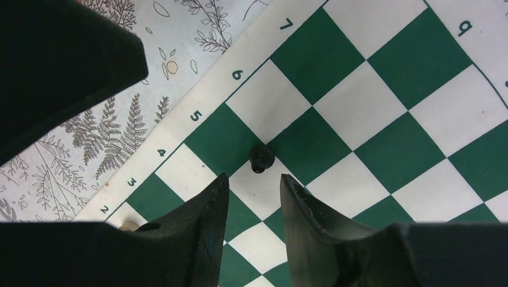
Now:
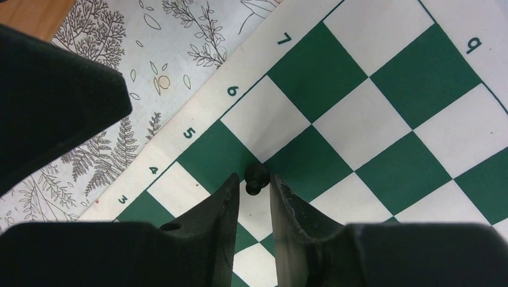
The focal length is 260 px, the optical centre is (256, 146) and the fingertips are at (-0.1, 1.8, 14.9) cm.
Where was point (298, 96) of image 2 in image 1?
[299, 79]
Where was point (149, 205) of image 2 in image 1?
[157, 187]
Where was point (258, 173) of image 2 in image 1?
[263, 153]
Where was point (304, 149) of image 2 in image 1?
[305, 131]
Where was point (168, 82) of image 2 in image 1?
[175, 67]
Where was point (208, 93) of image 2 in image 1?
[214, 77]
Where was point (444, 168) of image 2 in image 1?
[438, 147]
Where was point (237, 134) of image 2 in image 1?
[242, 116]
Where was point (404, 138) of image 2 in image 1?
[400, 118]
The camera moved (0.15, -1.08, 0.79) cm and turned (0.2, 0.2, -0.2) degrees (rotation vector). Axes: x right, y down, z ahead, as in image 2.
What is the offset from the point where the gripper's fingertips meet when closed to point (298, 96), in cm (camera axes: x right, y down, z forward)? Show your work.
Match in image 1: (299, 79)
Lens distortion: small
Corrected for the turn = (299, 79) rotated by (-0.2, -0.2, 0.2) degrees = (298, 80)
Parallax in y = 80 − 96 = -16 px
Pixels from centre = 80 − 146 = -66 px
Depth = (focal length × move down − pixels from centre × move ahead) ÷ parallax = (260 × (-1.08) − (-66) × 0.79) ÷ (-16) = (-280.8 − (-52.14)) ÷ (-16) = -228.66 ÷ (-16) = 14.3 cm
Right of the camera = (x − centre x) × depth ÷ focal length = (298 − 256) × 14.3 ÷ 260 = 2.3 cm
Down from the camera = (y − centre y) × depth ÷ focal length = (96 − 146) × 14.3 ÷ 260 = -2.8 cm
Offset = (right, down, depth) − fingertips = (2.3, -2.8, 14.3) − (-0.1, 1.8, 14.9) = (2.4, -4.6, -0.6) cm
Between the fingers? no
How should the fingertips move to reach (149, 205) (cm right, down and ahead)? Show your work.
Match in image 1: (157, 187)
Lens distortion: small
Corrected for the turn = (157, 187) rotated by (-0.2, -0.2, 0.2) degrees = (156, 188)
Parallax in y = 188 − 205 = -17 px
Pixels from centre = 188 − 146 = 42 px
Depth = (focal length × move down − pixels from centre × move ahead) ÷ parallax = (260 × (-1.08) − 42 × 0.79) ÷ (-17) = (-280.8 − 33.18) ÷ (-17) = -313.98 ÷ (-17) = 18.5 cm
Right of the camera = (x − centre x) × depth ÷ focal length = (149 − 256) × 18.5 ÷ 260 = -7.6 cm
Down from the camera = (y − centre y) × depth ÷ focal length = (205 − 146) × 18.5 ÷ 260 = 4.2 cm
Offset = (right, down, depth) − fingertips = (-7.6, 4.2, 18.5) − (-0.1, 1.8, 14.9) = (-7.5, 2.4, 3.6) cm
Between the fingers? no
